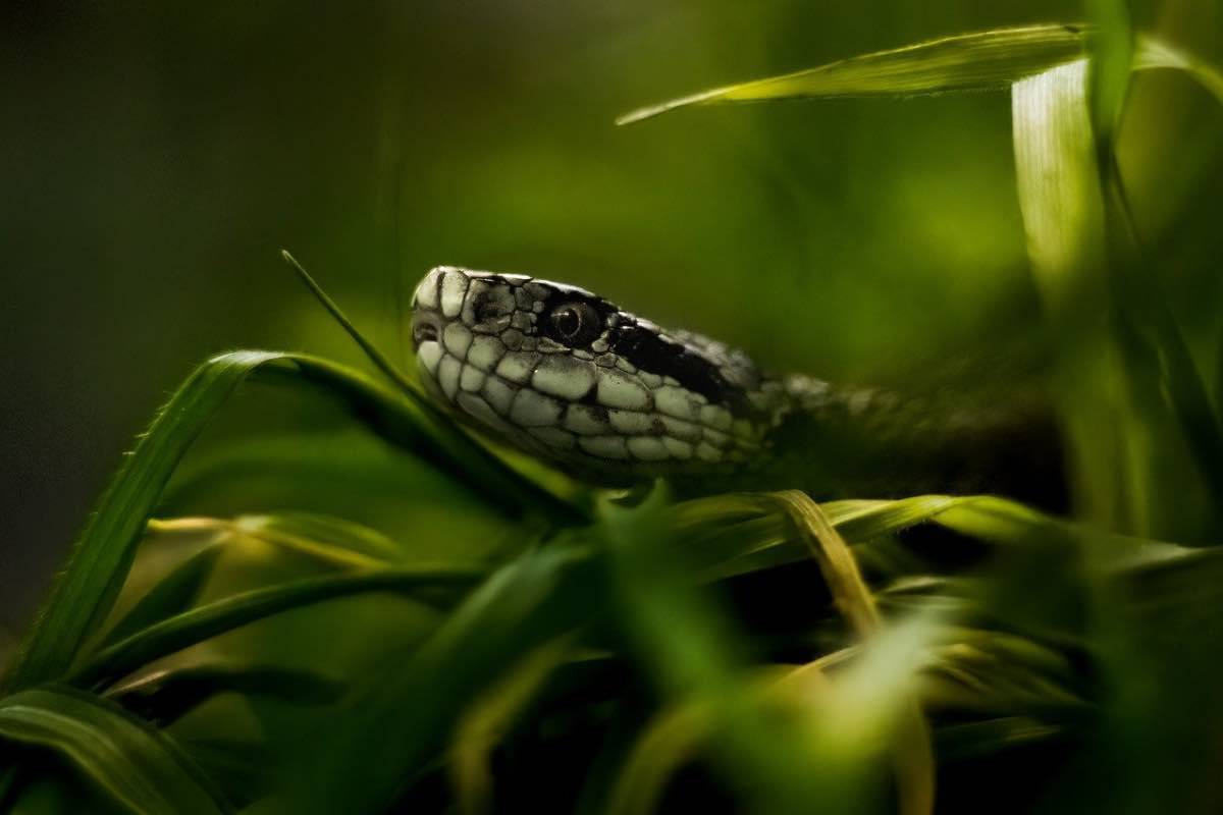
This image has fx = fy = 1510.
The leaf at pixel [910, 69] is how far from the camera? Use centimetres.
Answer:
The leaf at pixel [910, 69] sits about 11.1 cm away.
